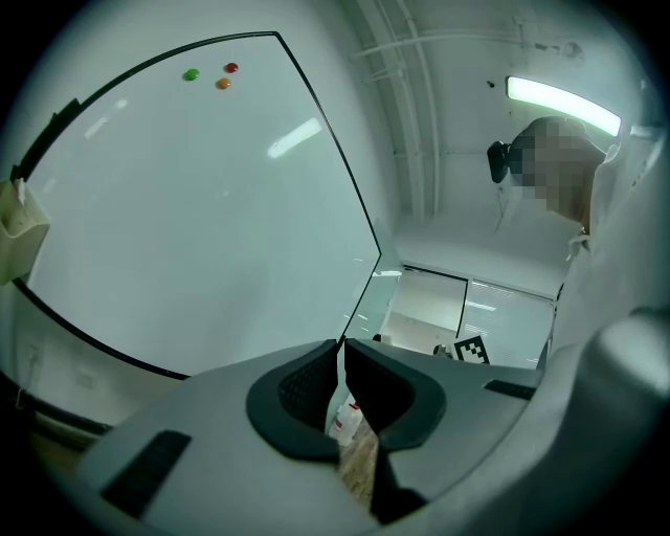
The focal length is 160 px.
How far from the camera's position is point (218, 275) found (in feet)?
1.021

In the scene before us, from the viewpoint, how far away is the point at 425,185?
2098mm

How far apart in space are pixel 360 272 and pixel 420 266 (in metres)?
1.570

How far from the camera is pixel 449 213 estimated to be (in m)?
2.283

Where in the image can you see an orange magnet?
(222,82)

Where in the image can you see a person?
(628, 241)

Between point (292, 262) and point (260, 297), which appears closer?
point (260, 297)

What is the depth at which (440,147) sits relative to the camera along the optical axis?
1.547 meters

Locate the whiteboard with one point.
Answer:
[190, 210]

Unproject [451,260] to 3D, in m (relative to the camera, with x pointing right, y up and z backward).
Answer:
(1.641, 0.084, -1.956)

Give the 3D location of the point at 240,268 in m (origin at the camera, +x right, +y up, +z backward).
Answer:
(-0.235, -0.006, -0.353)

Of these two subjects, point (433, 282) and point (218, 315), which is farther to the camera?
point (433, 282)

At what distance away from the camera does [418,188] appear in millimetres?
2035

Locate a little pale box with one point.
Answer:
(20, 237)

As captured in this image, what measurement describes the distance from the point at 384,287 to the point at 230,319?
154.1 centimetres

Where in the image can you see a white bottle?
(344,418)

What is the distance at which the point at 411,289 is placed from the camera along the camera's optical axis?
2.010 meters

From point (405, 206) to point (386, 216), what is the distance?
73.5cm

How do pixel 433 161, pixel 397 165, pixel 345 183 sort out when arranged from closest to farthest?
pixel 345 183
pixel 433 161
pixel 397 165

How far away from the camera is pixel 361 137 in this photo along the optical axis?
4.037ft

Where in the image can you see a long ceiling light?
(561,98)

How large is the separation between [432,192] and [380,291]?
185.8 cm

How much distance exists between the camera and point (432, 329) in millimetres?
1712
